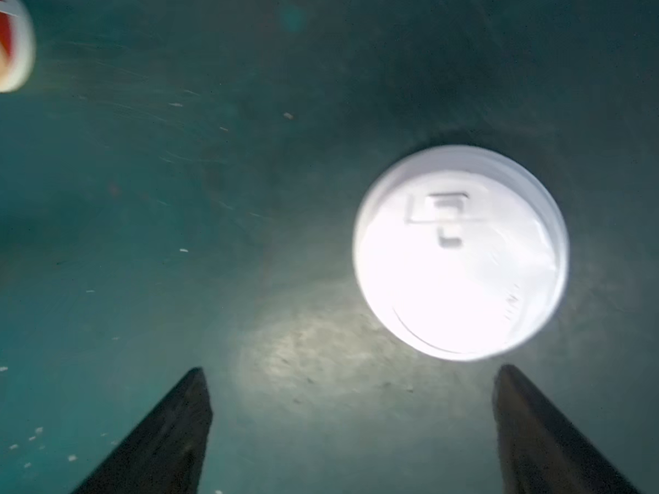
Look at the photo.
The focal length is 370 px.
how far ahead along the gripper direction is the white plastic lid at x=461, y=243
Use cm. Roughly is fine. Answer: ~7 cm
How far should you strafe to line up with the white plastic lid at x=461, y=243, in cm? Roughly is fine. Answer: right: 5 cm
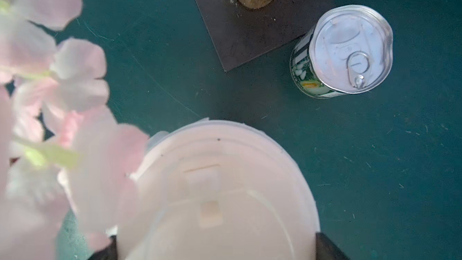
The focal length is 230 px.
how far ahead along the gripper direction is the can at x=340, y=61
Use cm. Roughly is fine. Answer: ~15 cm
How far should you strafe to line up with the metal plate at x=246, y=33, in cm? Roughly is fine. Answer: right: 4 cm
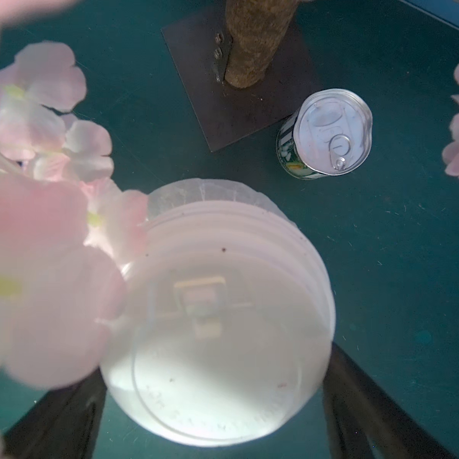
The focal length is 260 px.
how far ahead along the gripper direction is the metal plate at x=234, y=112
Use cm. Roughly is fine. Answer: ~26 cm
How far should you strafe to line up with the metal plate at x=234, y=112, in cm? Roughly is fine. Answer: right: 3 cm
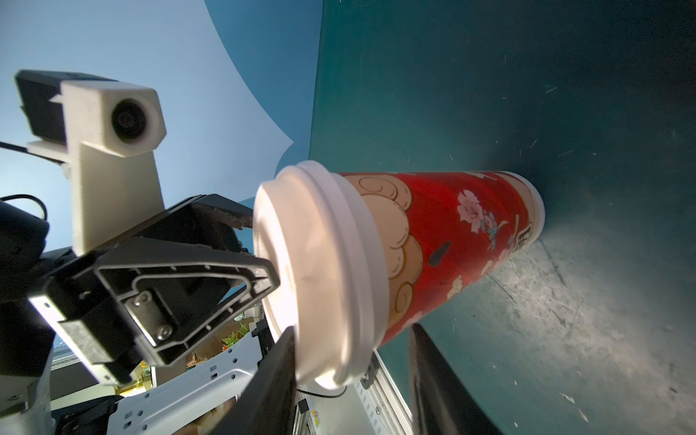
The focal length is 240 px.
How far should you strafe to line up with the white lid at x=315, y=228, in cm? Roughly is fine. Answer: left: 1 cm
